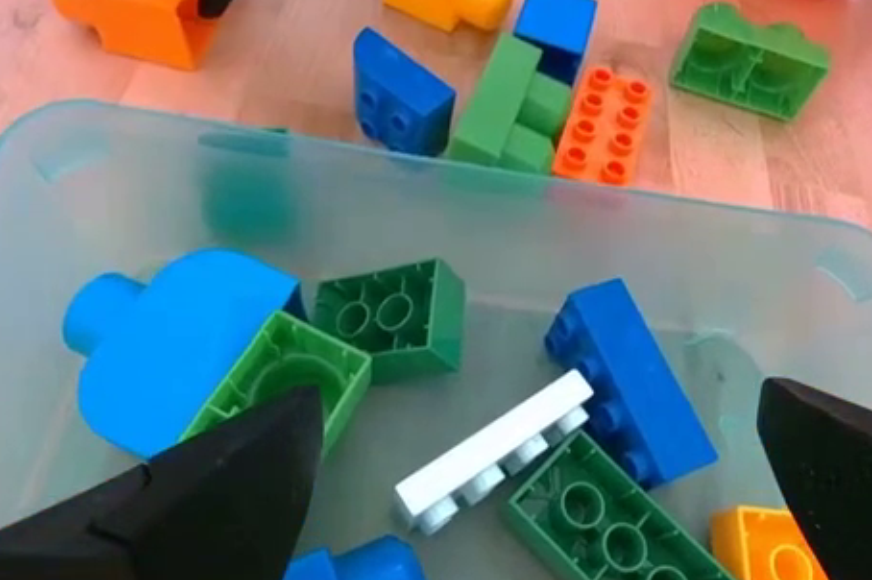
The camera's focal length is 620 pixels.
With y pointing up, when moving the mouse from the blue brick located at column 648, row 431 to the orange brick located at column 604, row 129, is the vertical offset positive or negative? Positive
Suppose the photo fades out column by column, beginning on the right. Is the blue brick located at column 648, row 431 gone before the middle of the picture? Yes
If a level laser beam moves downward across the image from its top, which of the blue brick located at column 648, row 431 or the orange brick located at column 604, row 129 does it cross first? The orange brick
